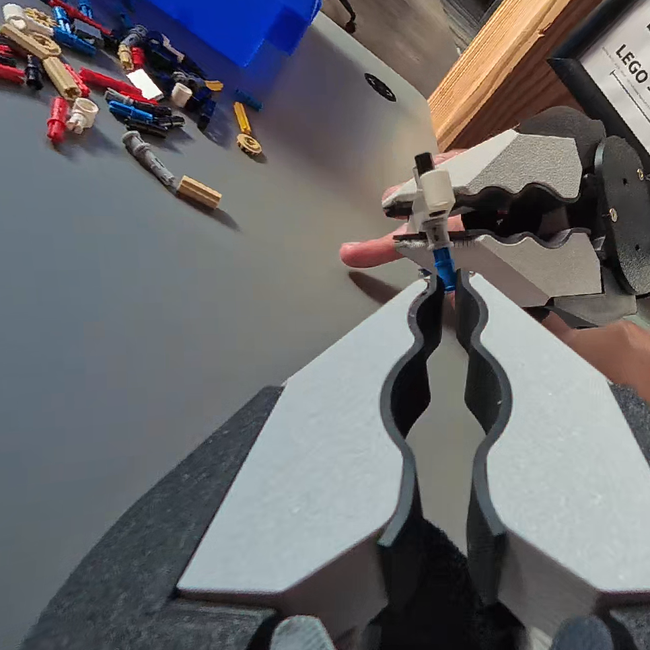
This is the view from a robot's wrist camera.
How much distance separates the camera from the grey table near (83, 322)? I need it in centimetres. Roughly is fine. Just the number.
18
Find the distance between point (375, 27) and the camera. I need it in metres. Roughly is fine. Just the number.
3.51
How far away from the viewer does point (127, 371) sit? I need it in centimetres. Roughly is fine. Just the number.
18
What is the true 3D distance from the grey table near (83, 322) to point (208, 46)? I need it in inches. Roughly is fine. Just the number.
9
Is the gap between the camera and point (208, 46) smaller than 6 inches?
No
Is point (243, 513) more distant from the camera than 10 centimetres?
No
